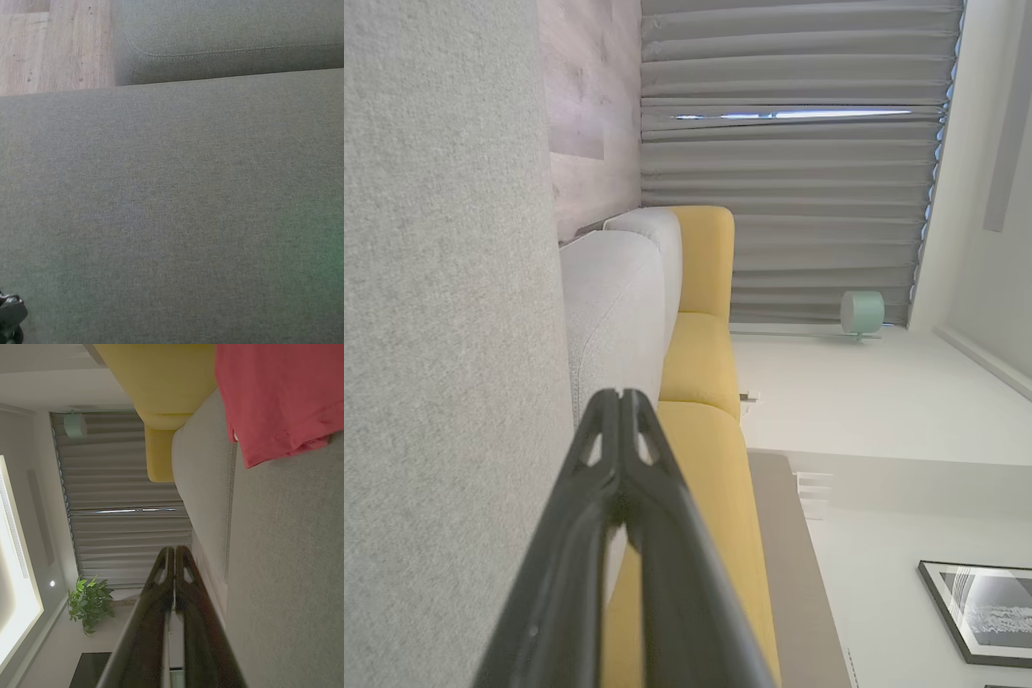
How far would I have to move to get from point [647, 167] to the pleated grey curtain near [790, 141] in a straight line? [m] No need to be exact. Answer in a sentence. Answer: The distance of point [647, 167] from the pleated grey curtain near [790, 141] is about 1.0 m.
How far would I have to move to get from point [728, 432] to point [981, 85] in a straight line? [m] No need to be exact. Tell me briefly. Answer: The distance of point [728, 432] from point [981, 85] is about 3.1 m.
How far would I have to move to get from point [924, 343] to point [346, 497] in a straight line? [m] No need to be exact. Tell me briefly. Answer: The distance of point [924, 343] from point [346, 497] is about 3.9 m.
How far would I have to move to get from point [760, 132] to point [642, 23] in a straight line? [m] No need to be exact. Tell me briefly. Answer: The distance of point [760, 132] from point [642, 23] is about 1.1 m.
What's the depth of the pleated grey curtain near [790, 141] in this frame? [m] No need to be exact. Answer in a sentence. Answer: As far as I can tell, the pleated grey curtain near [790, 141] is 3.5 m from the camera.
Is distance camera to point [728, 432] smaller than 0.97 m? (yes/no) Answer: No
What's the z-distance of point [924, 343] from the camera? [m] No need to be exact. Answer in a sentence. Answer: From the viewpoint of this photo, point [924, 343] is 3.6 m away.
